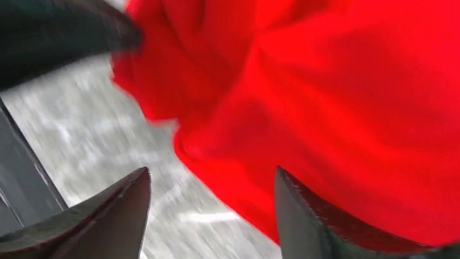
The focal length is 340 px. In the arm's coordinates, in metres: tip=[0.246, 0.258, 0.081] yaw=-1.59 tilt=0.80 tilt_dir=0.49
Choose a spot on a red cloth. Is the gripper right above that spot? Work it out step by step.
Red cloth: pixel (353, 85)
Where the gripper would land: (249, 154)
Gap right in the image ≈ 0.052 m
Gap up in the image ≈ 0.039 m
Image right, in the arm's axes = (cos(yaw), sin(yaw)) = (cos(-1.59), sin(-1.59)) = (-0.019, -1.000)
Image up, in the arm's axes = (-sin(yaw), cos(yaw)) = (1.000, -0.019)
Move = gap right × image right + gap up × image up = 0.052 × (-0.019, -1.000) + 0.039 × (1.000, -0.019) = (0.038, -0.053) m
Goal = tip + move = (0.246, 0.258) + (0.038, -0.053) = (0.284, 0.205) m
Length of the move = √(0.038² + (-0.053)²) = 0.065 m
Lined up (within 0.02 m)? 0.065 ≥ 0.02, so no
